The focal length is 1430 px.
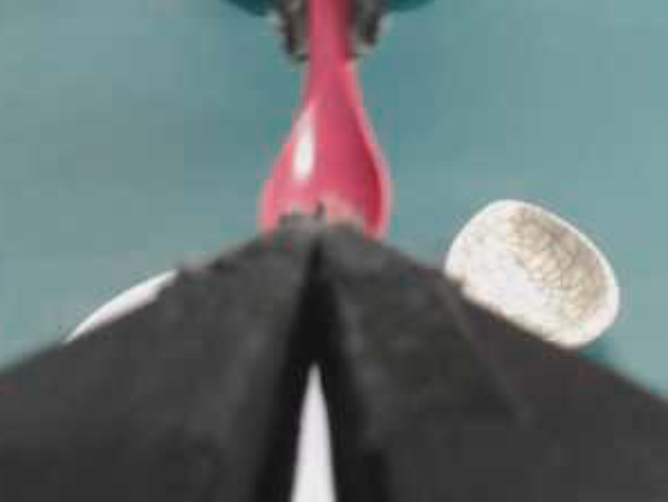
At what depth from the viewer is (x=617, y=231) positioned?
60.3cm

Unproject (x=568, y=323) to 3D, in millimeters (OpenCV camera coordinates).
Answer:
(88, 27, 542)

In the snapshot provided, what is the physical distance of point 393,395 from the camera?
7.4 centimetres

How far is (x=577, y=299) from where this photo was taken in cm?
54.9

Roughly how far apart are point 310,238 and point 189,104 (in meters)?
0.58

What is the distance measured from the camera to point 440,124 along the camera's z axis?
664 millimetres

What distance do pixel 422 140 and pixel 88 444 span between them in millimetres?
594

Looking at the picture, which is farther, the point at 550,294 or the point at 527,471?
the point at 550,294

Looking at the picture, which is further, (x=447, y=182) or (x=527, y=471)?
(x=447, y=182)

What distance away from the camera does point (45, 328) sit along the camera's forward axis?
22.25 inches

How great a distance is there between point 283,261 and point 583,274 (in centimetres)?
45.9

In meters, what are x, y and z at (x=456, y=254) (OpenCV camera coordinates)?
(0.047, 0.001, 0.553)

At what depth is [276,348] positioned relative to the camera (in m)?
0.09

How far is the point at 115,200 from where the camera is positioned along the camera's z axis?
2.049ft

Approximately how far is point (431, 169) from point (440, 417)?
571mm

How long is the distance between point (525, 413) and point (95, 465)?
21 mm

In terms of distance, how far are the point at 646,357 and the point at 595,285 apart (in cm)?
3.3

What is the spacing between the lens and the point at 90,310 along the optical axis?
1.874 feet

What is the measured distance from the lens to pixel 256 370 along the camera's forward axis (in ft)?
0.27

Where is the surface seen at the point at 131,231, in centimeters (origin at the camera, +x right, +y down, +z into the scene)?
(-8.7, -0.8, 60.9)
